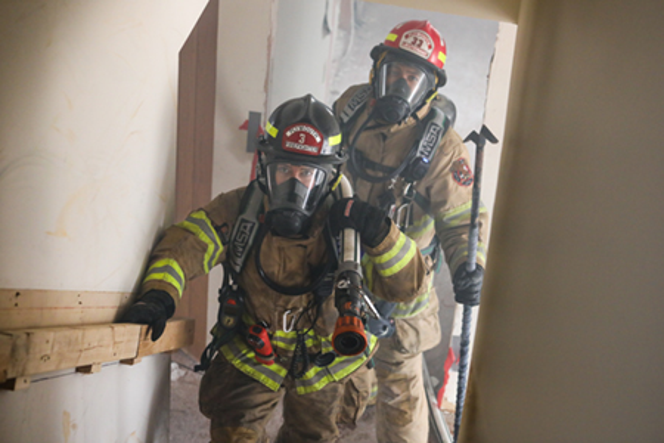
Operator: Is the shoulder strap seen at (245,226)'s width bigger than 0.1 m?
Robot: No.
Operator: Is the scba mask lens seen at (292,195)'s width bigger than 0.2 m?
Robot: No.
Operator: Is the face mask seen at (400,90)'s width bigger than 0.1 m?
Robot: Yes.
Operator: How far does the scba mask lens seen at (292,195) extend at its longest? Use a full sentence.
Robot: The overall length of the scba mask lens seen at (292,195) works out to 0.20 m.
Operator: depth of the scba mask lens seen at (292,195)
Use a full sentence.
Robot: The scba mask lens seen at (292,195) appears at a camera distance of 1.94 m.
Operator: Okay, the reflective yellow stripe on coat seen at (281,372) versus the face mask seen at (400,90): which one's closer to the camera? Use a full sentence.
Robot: Of the reflective yellow stripe on coat seen at (281,372) and the face mask seen at (400,90), the lower depth value goes to the reflective yellow stripe on coat.
